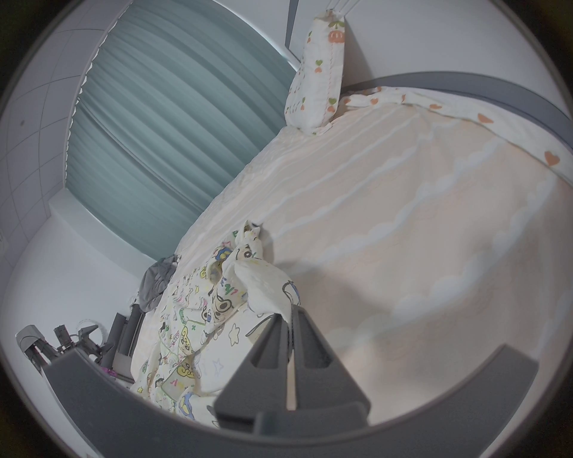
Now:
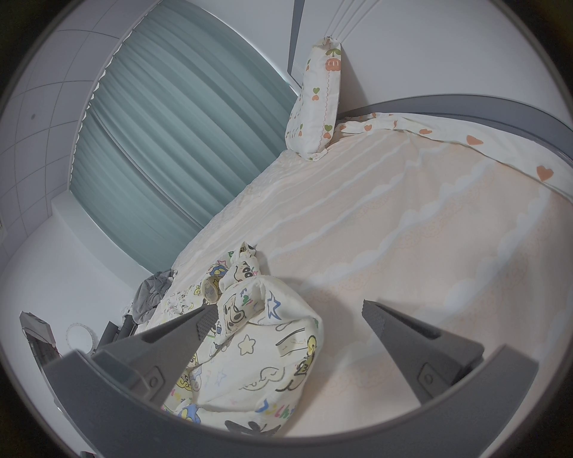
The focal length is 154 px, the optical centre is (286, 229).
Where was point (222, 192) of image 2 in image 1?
[222, 174]
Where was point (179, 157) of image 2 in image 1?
[175, 141]
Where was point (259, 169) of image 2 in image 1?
[258, 148]
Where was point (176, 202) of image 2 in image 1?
[176, 187]
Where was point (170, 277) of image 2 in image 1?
[174, 262]
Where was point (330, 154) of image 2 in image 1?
[335, 128]
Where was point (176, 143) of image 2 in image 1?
[172, 127]
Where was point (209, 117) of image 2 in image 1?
[204, 97]
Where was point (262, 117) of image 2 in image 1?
[259, 95]
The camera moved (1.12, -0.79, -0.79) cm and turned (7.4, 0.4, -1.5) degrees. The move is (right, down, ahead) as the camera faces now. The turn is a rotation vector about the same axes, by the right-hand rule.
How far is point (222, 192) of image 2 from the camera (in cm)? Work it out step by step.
In image 1: (222, 174)
Lens distortion: small
Corrected for the turn = (222, 174) rotated by (-7.4, -0.4, 1.5) degrees = (224, 194)
Parallax in x = 224 - 222 = 2 px, too small to triangulate
Estimated depth ≈ 152.5 cm
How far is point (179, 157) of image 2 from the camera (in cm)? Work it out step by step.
In image 1: (175, 141)
Lens distortion: too large to triangulate
Estimated depth ≈ 128.3 cm
